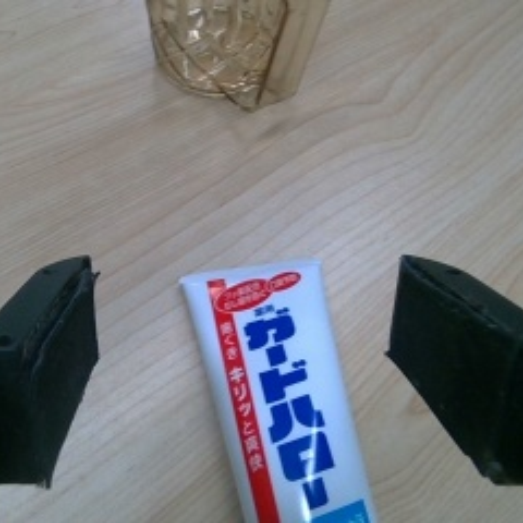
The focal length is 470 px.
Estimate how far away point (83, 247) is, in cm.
21.8
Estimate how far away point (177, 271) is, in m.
0.21
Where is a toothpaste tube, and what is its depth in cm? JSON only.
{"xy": [260, 312], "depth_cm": 19.1}
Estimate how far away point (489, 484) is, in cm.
17.7
